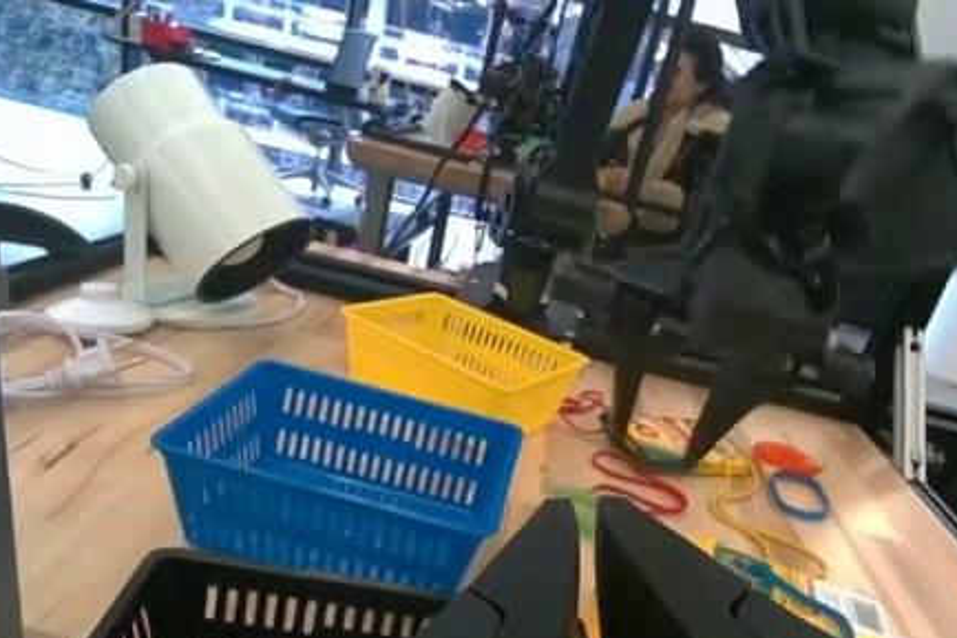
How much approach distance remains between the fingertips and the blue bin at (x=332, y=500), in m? Around 0.172 meters to go.
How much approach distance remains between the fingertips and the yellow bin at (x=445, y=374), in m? Around 0.349 meters to go.
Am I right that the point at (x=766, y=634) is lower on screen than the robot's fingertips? Yes.
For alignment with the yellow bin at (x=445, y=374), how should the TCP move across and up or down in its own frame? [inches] You'd move 2.5 inches left and 3.4 inches down.
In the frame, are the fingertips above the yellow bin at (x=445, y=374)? No.
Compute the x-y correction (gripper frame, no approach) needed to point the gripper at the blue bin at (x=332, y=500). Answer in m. It's 0.092 meters left and 0.085 meters down.
